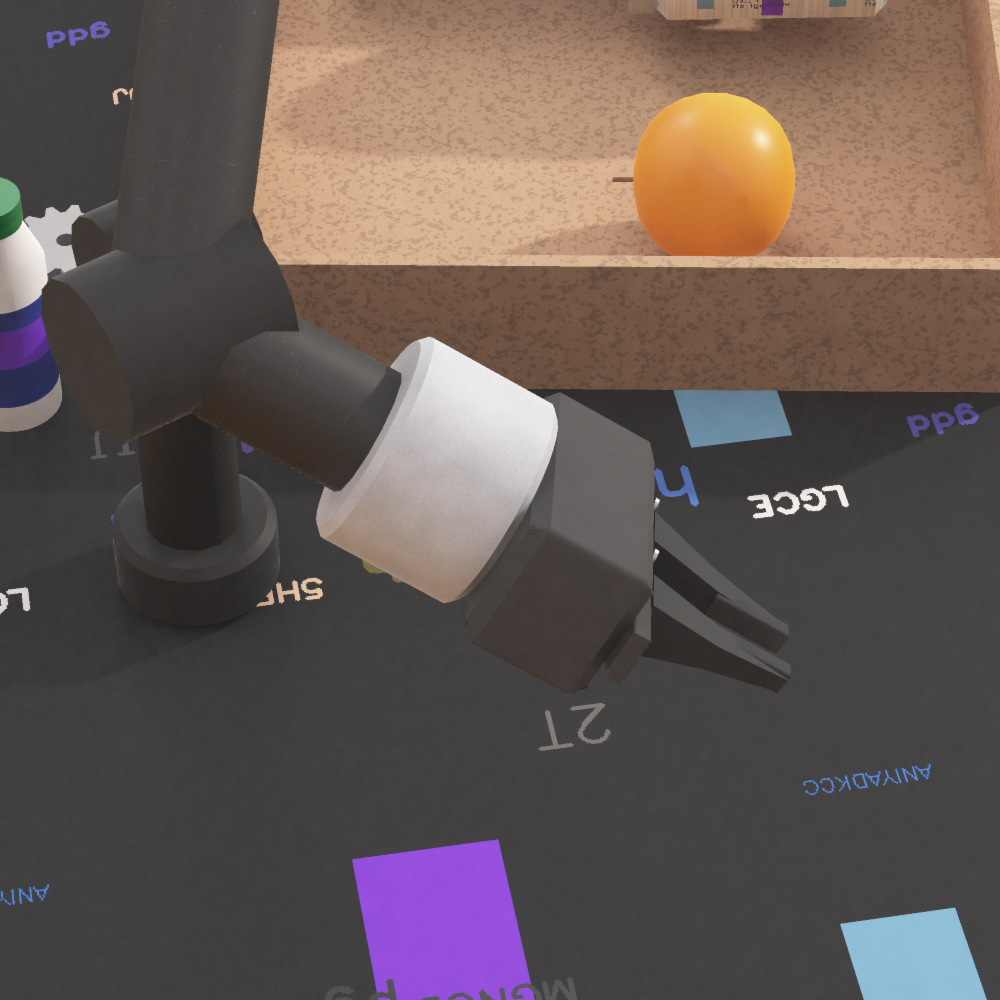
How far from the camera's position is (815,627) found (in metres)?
1.503

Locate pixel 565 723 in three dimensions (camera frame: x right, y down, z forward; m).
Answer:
(0.028, 0.095, 1.464)

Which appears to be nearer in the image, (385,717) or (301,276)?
(385,717)

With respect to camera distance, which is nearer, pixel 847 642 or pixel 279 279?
pixel 279 279

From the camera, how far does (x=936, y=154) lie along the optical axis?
173.4 cm

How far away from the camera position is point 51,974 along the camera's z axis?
136.9cm

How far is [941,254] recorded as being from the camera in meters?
1.678

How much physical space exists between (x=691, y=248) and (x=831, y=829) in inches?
13.18

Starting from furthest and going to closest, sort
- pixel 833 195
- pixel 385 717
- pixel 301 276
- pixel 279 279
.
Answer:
1. pixel 833 195
2. pixel 301 276
3. pixel 385 717
4. pixel 279 279

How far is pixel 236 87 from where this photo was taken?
1.054 meters

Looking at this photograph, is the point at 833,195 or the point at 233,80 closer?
the point at 233,80

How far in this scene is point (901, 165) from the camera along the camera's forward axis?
1.728 m

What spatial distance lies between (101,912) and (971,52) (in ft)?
2.235

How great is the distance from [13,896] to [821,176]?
0.579 metres

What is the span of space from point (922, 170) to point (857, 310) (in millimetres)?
173

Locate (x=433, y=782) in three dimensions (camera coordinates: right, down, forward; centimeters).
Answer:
(-2.8, 11.8, 144.1)

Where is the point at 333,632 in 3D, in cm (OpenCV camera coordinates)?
(-7.2, 5.8, 150.3)

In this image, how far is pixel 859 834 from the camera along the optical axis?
141.9cm

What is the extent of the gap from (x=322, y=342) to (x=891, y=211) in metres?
0.696

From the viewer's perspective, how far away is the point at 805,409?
160.4 cm

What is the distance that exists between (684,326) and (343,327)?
0.514ft

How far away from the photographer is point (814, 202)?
5.601 ft

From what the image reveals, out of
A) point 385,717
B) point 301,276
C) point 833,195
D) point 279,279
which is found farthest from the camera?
point 833,195
